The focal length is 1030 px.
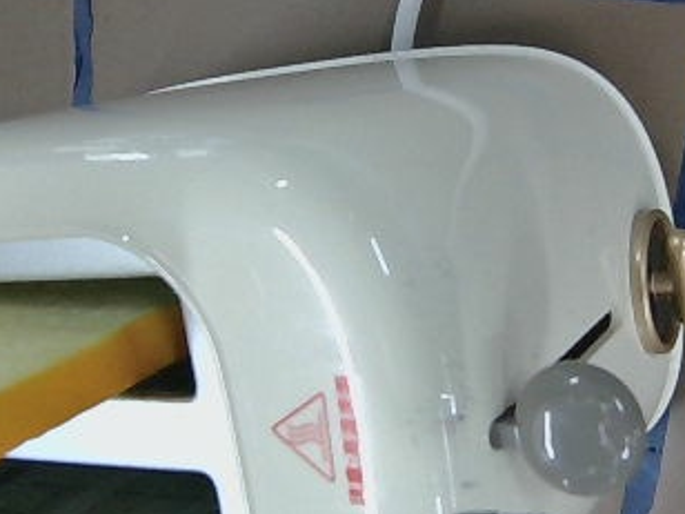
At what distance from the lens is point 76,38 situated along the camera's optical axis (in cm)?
41.2

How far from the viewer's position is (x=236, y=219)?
19.1 cm

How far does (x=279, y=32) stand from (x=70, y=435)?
0.18 metres

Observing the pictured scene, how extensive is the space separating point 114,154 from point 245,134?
1.08 inches

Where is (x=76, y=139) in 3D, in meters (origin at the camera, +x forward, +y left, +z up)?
(0.217, 0.055, 0.025)

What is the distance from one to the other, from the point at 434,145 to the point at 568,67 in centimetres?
9.1

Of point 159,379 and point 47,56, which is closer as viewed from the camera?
point 159,379

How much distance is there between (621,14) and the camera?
30.1 cm

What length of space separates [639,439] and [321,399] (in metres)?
0.06

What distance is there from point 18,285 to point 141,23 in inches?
6.48

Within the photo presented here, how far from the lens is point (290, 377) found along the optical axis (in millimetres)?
191

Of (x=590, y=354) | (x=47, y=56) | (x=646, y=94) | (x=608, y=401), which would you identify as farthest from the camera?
(x=47, y=56)

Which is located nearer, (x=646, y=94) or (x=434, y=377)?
(x=434, y=377)

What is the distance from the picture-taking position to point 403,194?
0.649 feet

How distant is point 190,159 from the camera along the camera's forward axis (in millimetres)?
198

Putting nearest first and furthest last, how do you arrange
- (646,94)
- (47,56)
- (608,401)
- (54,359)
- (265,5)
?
1. (608,401)
2. (54,359)
3. (646,94)
4. (265,5)
5. (47,56)

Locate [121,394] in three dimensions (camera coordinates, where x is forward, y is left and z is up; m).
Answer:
(0.224, 0.046, -0.029)

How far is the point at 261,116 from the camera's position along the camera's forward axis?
20.9cm

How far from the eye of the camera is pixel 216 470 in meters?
0.21

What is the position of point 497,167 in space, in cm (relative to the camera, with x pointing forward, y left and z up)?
(22.5, -3.4, 2.0)

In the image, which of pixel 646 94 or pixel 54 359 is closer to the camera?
pixel 54 359

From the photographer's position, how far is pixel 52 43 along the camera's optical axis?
16.53 inches

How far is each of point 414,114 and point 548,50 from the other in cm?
8.9
